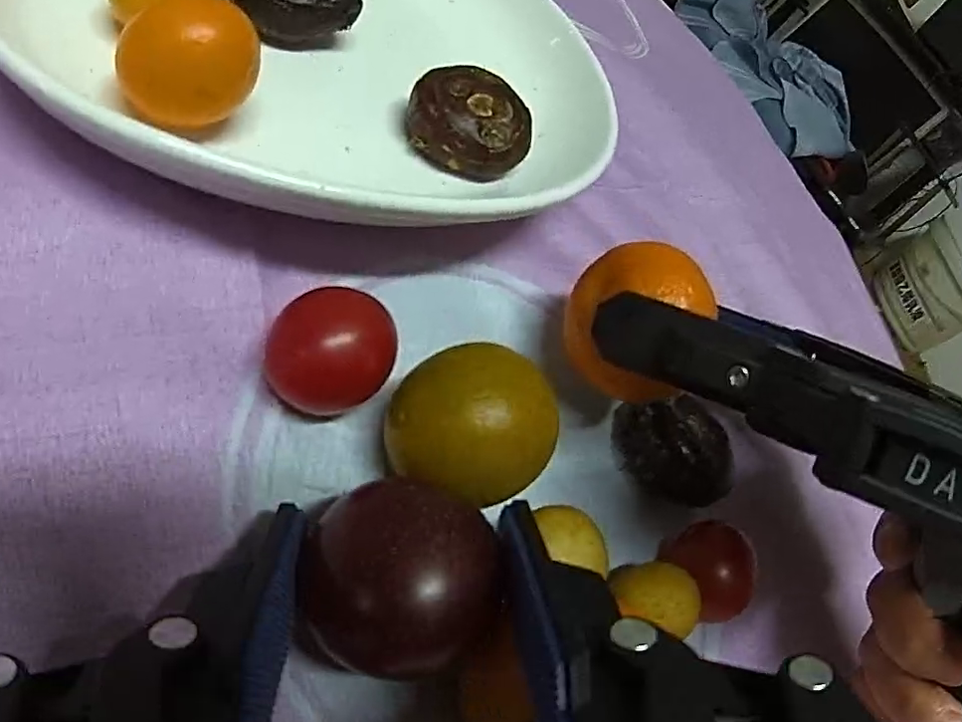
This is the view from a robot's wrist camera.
Would moving the white plate at 313,143 left or right bring it to the horizontal centre of the image?
right

Does the red tomato at 330,346 measure more than 11mm in width? (Y/N)
Y

which direction does the orange fruit at 192,53 have to move sideways to be centered in the pic?
right

left or right: which way should the red tomato at 330,346 move to be centred horizontally in the shot?
right

On screen, must the white plate at 313,143 move down or up to reach the red tomato at 330,346?
down

Which vertical direction in the frame gets the orange fruit at 192,53 over to the red tomato at 330,346?
down

